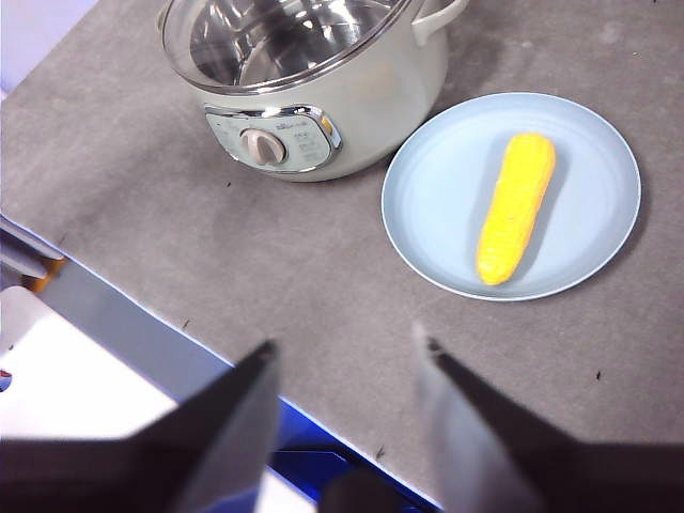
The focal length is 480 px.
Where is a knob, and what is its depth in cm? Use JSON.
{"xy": [262, 144], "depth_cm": 40.0}
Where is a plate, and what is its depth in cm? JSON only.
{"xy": [440, 181], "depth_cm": 43.7}
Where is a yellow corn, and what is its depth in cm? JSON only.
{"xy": [528, 165], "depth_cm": 37.7}
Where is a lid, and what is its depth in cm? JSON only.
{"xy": [231, 47], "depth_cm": 48.4}
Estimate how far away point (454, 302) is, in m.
0.39
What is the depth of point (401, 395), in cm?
36.5
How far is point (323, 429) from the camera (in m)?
0.37
